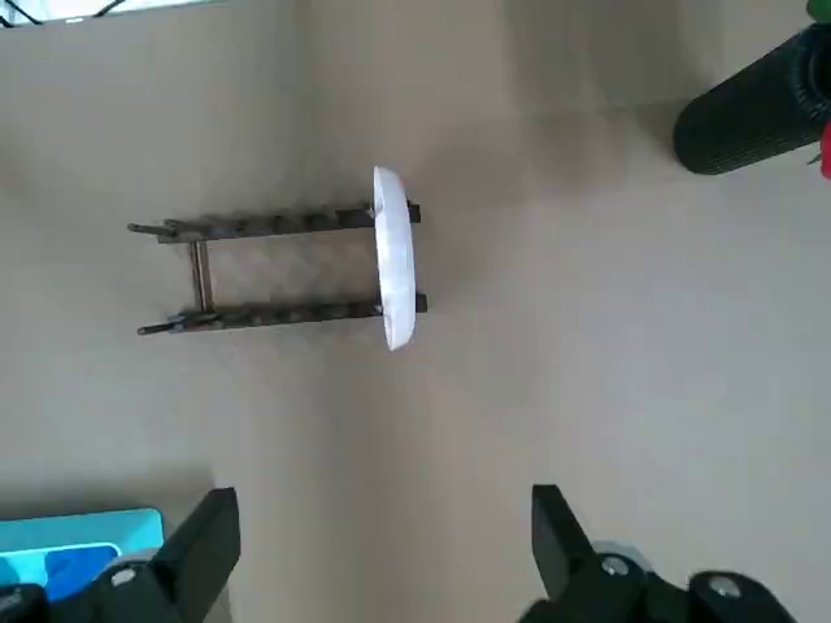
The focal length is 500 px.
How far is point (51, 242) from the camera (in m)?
0.60
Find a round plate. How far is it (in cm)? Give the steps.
Location: (394, 232)
Edge pixels: (388, 169), (402, 345)
Size in the image = √((402 - 388)² + (345 - 169)²) = 177 px
Real size ≈ 16.5 cm
Distance = focal length · real size / size in the image = 500 · 16.5 / 177 = 46.6 cm
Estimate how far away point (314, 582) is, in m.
0.64
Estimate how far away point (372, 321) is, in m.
0.62
